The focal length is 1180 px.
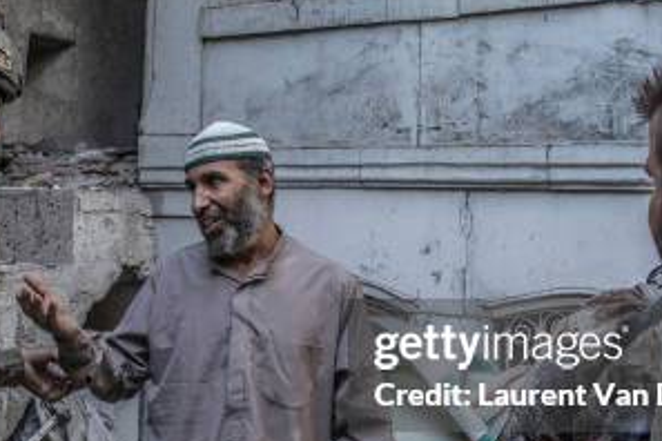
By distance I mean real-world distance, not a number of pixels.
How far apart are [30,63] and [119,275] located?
2.38m

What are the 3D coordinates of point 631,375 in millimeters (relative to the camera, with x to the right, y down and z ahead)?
(465, 240, 1879)

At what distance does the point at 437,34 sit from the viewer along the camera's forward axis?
18.9 feet

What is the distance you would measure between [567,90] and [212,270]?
2.19 m

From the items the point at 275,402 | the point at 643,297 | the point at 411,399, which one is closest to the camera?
the point at 643,297

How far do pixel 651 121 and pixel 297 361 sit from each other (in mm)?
1850

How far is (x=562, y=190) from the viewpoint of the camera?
526 cm

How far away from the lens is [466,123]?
18.5 feet

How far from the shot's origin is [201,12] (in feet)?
22.0

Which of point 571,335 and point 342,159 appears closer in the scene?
point 571,335

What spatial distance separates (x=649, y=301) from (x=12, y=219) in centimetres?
483

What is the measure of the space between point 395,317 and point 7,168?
2.80 metres

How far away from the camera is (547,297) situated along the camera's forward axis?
5.30 m

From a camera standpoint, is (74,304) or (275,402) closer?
(275,402)

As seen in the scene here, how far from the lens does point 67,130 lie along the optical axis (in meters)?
8.27

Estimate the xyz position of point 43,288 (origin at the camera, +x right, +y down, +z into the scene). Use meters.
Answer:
(-0.77, 0.18, 3.11)

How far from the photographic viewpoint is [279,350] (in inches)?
143

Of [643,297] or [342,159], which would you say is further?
[342,159]

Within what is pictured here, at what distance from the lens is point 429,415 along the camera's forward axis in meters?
5.38

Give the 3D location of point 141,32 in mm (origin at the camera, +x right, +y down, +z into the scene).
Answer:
(-1443, -1437, 8875)

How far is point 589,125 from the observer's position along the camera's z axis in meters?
5.26

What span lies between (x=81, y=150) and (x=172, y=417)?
4.20m

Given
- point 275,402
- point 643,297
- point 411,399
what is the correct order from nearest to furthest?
point 643,297
point 275,402
point 411,399
